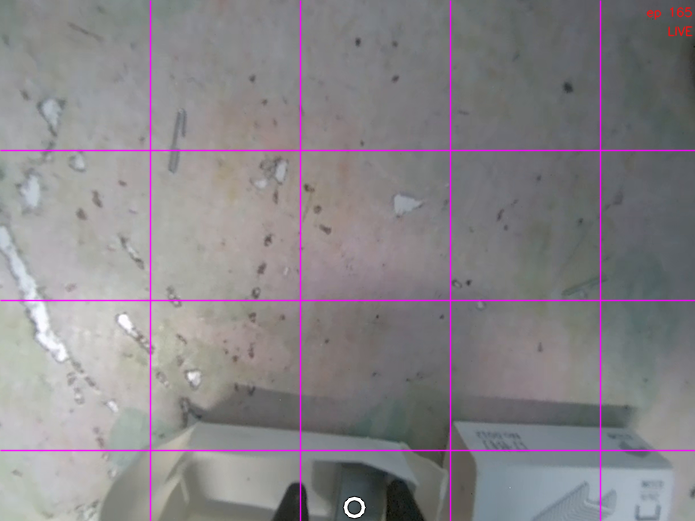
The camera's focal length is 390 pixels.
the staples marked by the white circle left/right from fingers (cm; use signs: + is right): 0.4
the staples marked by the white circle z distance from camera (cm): 9.4
